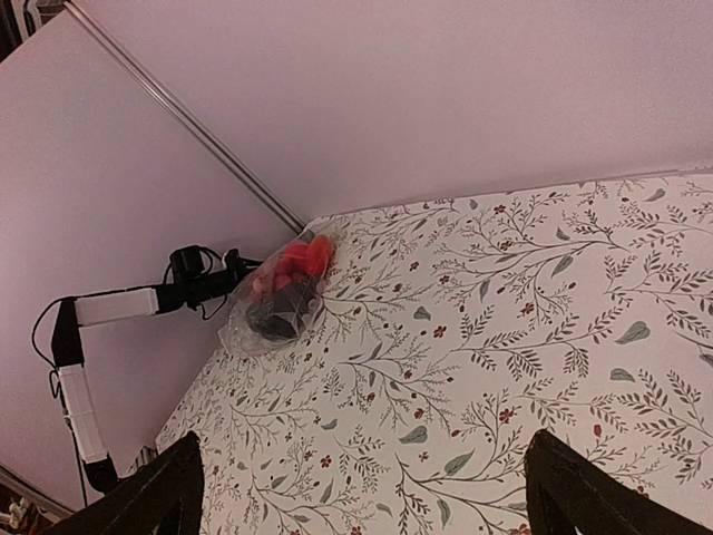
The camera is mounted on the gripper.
<question>Checking: how far is point (244, 391) from my camera right now? (in mm) A rough figure will do.</question>
<answer>Maybe 635 mm.</answer>
<question>Is the camera more than 1500 mm away from point (130, 253)? Yes or no?</question>
<answer>No</answer>
<question>Using depth, how far is point (511, 350) from point (253, 365)? (in mm) A rough figure will do.</question>
<answer>About 497 mm apart.</answer>
<question>Let me check the distance from point (244, 391) to point (95, 109). (in mm) A rough figure will do.</question>
<answer>roughly 758 mm</answer>
<question>From where this photo was taken, how far away is point (95, 109)? (in mm) A rough figure will do.</question>
<answer>About 725 mm.</answer>
<question>Estimate the camera's range to point (253, 365). (in mm) A rough figure will do.</question>
<answer>680 mm.</answer>
<question>Estimate how far from the lens point (598, 448) is. (in mm) A rough figure will do.</question>
<answer>220 mm from the camera.</answer>
